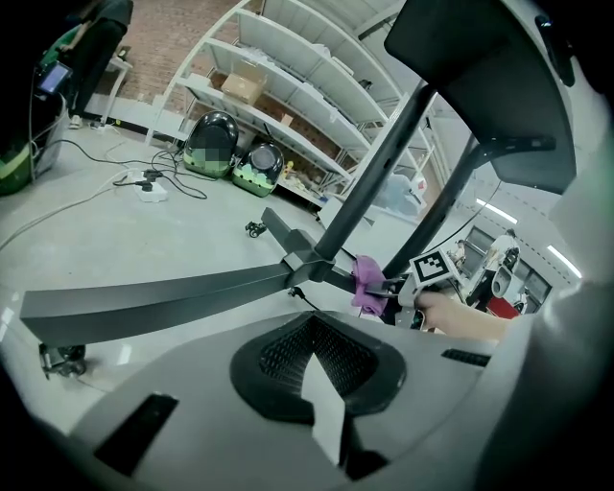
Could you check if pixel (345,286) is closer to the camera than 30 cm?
No
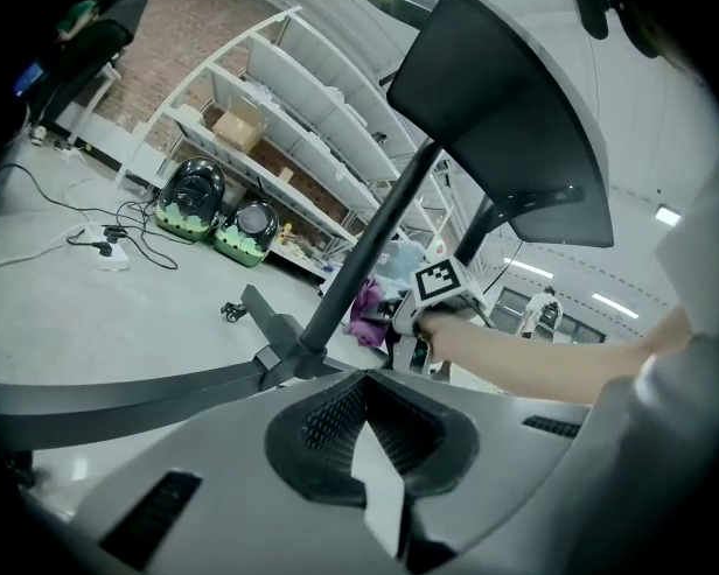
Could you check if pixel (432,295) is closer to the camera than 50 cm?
Yes
